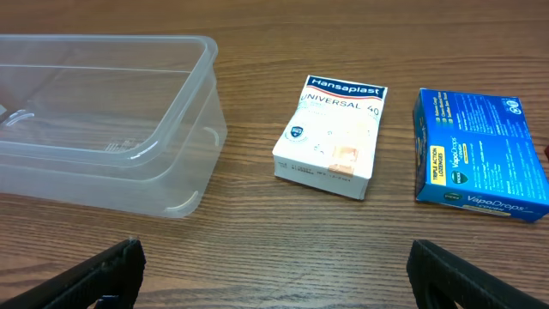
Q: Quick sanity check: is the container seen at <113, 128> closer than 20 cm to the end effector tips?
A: nope
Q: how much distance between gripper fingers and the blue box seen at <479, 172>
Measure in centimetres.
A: roughly 18.8 cm
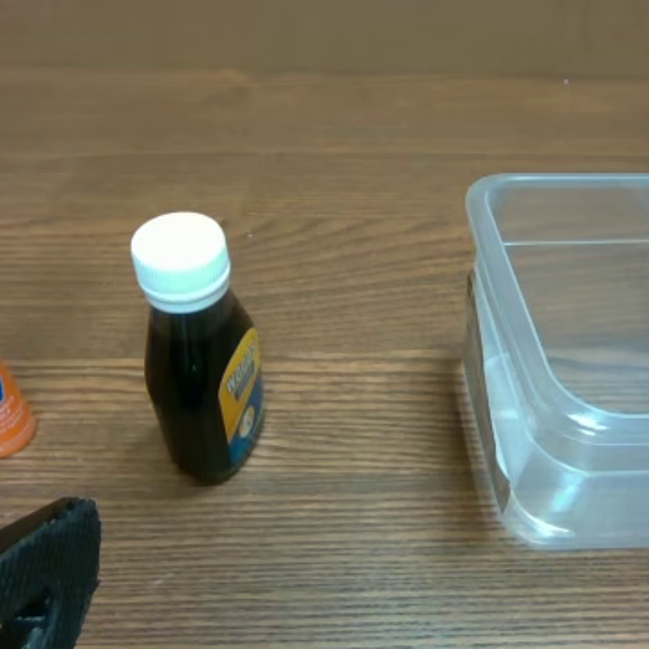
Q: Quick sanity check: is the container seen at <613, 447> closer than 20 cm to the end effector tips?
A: yep
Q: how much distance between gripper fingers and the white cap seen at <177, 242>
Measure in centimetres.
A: roughly 12.4 cm
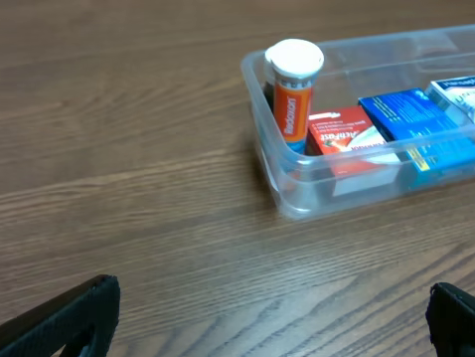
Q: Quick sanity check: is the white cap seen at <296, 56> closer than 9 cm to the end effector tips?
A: nope
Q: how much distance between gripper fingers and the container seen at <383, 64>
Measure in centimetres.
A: roughly 30.4 cm
